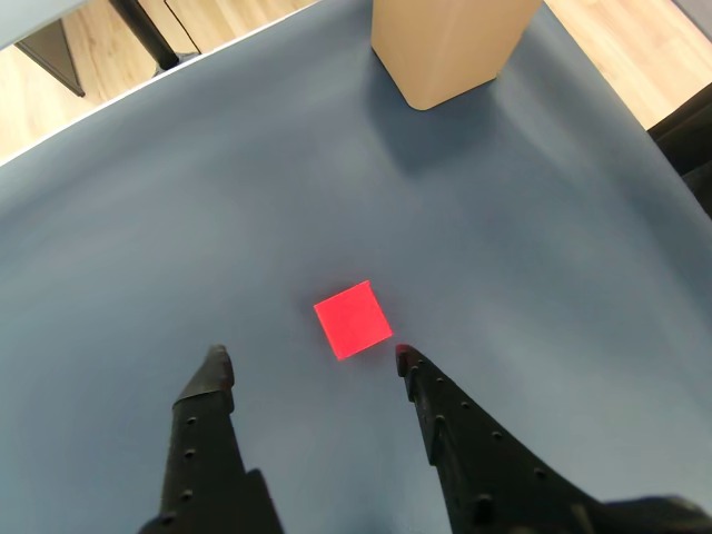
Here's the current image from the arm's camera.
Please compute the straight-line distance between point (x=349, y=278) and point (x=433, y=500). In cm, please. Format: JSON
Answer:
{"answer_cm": 12.8}
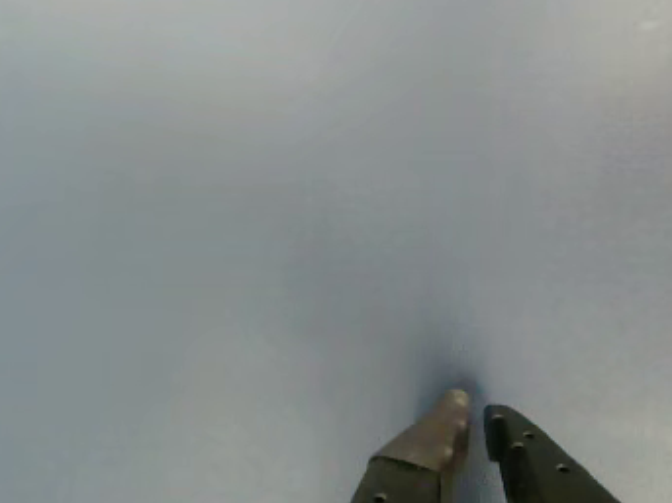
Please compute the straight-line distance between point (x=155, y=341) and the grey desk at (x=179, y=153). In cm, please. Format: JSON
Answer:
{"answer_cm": 4.5}
